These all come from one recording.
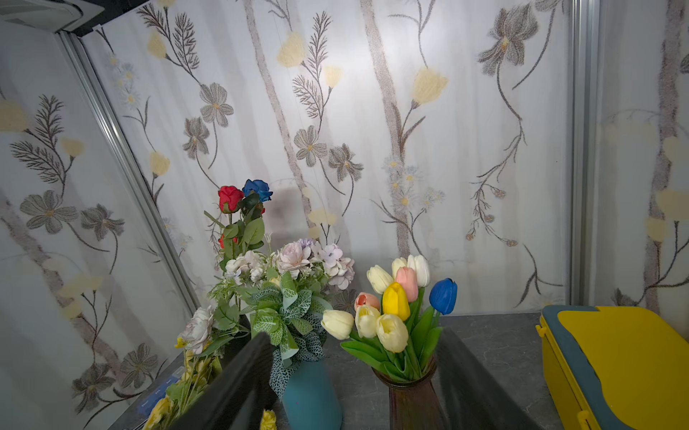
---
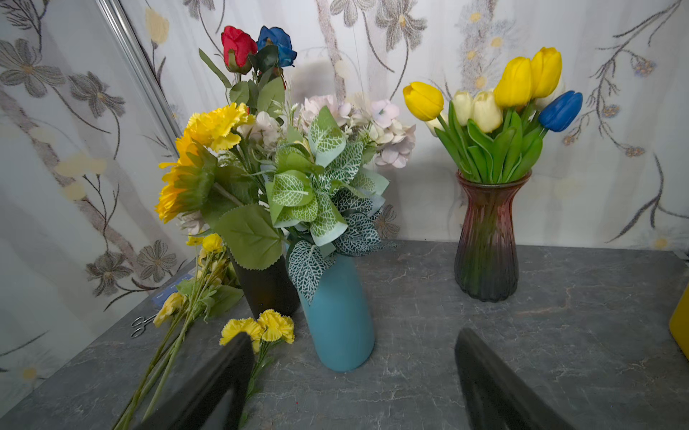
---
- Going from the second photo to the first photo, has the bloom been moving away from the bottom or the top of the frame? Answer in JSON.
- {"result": "the top"}
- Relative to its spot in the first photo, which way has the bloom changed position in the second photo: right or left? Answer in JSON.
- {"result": "right"}
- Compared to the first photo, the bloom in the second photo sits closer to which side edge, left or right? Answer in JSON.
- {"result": "right"}
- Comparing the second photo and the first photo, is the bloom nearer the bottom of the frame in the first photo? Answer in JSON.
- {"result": "yes"}
